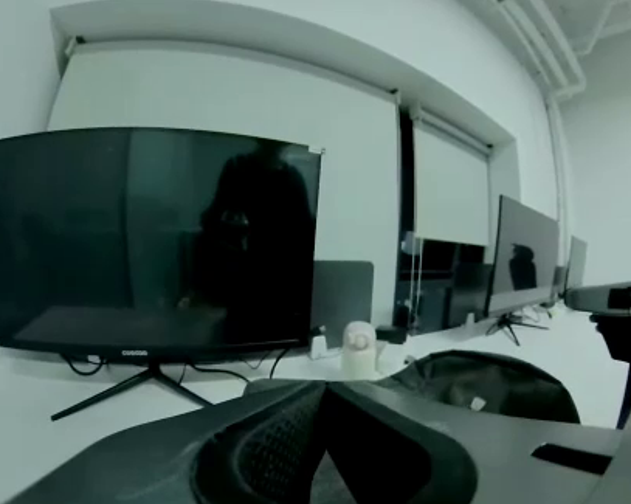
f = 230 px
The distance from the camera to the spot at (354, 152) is 81.6 cm.
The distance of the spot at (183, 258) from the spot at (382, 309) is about 73.8 cm.
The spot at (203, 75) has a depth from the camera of 61.4 cm.
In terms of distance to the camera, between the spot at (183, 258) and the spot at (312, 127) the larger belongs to the spot at (312, 127).
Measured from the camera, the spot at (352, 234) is 81.2 cm away.
